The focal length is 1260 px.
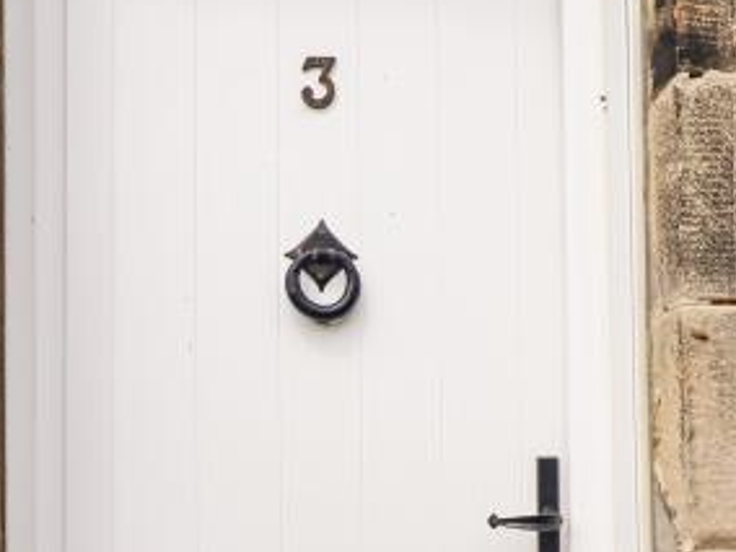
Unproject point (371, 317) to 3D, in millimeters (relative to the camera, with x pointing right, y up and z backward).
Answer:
(7, -81, -2371)

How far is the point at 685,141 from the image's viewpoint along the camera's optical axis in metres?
2.20

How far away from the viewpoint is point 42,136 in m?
2.35

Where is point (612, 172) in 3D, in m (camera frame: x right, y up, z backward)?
(0.45, 0.19, -2.37)

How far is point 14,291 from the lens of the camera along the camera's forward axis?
225 centimetres

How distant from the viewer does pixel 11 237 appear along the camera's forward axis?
7.43 ft

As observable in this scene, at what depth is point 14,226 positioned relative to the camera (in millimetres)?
2266

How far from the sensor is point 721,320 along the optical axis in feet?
7.03

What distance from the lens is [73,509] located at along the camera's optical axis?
7.43 feet

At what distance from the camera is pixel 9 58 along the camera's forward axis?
2.29 metres

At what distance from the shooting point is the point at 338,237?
7.84ft
